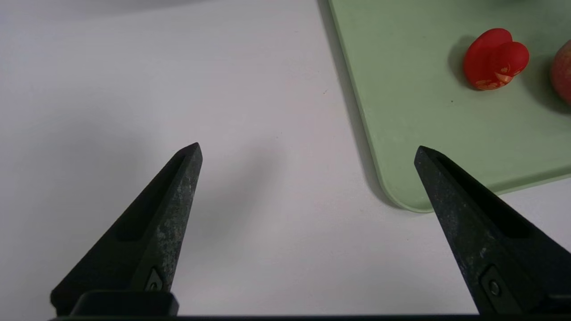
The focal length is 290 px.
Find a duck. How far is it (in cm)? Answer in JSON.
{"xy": [496, 58], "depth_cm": 22.5}
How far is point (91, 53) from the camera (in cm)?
24.1
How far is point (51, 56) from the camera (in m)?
0.238
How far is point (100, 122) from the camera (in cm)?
23.2
